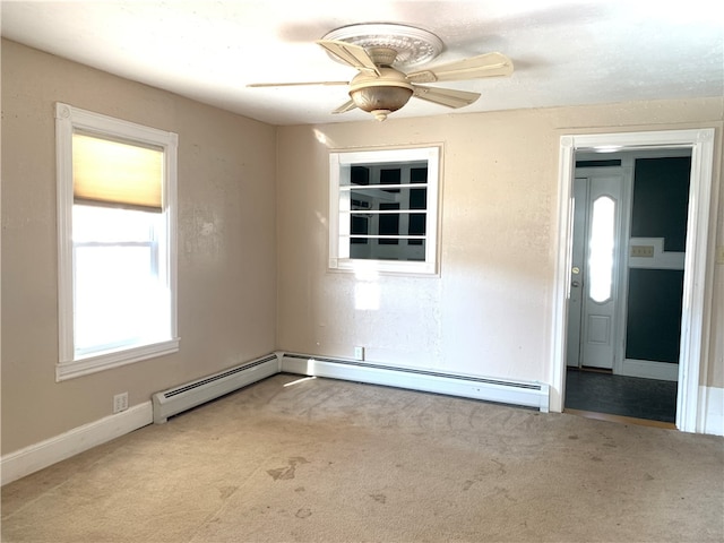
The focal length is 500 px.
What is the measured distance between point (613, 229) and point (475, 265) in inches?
81.7

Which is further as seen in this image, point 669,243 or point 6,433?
point 669,243

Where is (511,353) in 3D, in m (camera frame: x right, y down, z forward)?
(1.25, 0.68, 4.16)

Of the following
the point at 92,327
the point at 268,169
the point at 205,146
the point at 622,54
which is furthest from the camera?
the point at 268,169

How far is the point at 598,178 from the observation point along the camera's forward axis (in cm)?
533

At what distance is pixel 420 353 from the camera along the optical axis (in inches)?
178

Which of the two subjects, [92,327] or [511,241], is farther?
[511,241]

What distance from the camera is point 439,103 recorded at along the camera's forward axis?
112 inches

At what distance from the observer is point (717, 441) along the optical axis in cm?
344

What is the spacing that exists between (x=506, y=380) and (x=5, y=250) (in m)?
3.59

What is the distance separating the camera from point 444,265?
4.36m

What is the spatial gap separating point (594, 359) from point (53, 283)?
5.15m

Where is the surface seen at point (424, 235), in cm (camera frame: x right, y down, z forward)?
(56, -32, 442)

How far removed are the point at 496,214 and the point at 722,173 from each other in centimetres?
156

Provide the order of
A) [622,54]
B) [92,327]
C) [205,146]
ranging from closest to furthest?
[622,54] → [92,327] → [205,146]

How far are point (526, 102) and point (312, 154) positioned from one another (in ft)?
6.60

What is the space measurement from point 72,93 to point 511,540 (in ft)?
11.2

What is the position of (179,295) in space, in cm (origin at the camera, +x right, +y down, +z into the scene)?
(-140, 19, 382)

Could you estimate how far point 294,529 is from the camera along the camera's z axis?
2342 mm

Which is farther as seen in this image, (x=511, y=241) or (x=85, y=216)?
(x=511, y=241)

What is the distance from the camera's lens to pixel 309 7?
2.20 meters

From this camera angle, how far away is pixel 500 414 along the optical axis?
12.7 ft

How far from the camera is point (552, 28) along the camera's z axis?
2375mm
